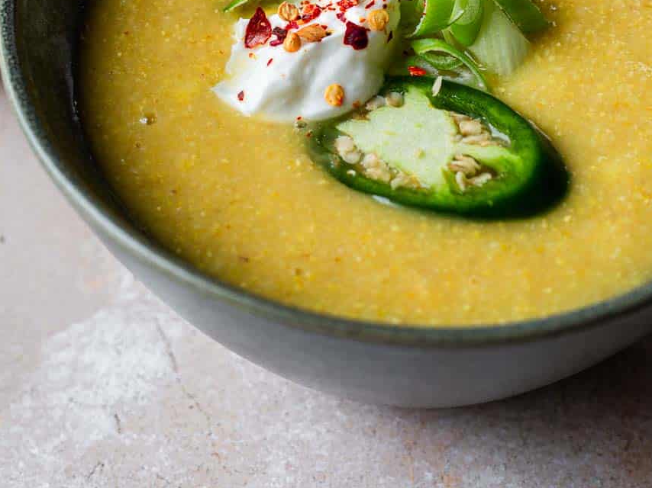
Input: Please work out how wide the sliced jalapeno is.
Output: Somewhere near 24 mm.
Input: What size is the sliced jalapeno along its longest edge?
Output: It comes to about 49 mm.
